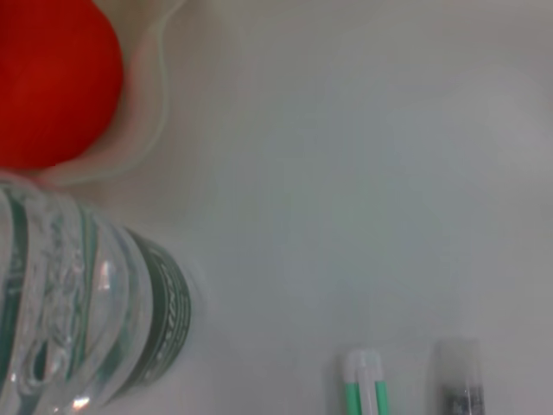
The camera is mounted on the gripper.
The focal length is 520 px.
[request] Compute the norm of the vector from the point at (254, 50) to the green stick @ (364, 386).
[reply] 14.9 centimeters.
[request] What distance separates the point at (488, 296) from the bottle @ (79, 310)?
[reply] 16.3 centimeters.
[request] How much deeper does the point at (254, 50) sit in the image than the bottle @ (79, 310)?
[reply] 13.3 centimeters.
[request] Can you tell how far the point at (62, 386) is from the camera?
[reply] 10.5 centimeters.
